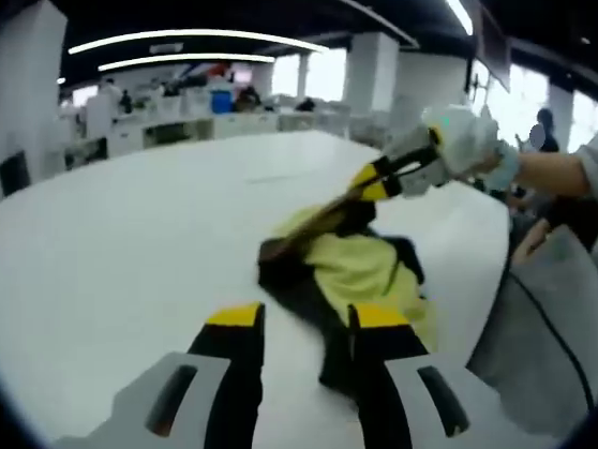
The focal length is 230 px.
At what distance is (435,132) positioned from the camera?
187mm

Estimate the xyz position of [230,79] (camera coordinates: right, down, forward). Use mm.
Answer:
(-1615, -3317, 4334)

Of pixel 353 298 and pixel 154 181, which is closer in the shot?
pixel 353 298

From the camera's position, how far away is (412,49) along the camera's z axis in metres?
3.450

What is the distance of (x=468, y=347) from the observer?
0.193 meters

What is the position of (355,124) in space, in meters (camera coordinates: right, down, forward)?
(0.911, -1.609, 3.362)

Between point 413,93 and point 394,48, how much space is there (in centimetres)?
109.7

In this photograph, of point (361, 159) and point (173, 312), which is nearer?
point (173, 312)

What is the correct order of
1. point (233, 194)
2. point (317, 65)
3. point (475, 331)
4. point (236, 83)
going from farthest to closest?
point (317, 65) > point (236, 83) > point (233, 194) > point (475, 331)

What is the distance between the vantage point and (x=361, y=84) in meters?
3.749

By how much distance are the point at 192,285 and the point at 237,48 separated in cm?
735.4

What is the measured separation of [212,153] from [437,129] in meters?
0.785

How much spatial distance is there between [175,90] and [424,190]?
6607 mm

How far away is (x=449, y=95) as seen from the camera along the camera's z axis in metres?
3.320

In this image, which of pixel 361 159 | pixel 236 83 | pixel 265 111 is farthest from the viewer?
pixel 236 83

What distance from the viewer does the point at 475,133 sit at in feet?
0.520

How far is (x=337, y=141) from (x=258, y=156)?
20.49 inches

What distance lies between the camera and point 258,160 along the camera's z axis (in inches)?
29.19

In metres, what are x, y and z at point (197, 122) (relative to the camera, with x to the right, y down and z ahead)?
(-1.347, -1.314, 2.566)

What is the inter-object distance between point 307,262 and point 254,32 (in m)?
5.663

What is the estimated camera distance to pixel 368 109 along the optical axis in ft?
12.638

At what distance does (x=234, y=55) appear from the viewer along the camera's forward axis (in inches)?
210.44
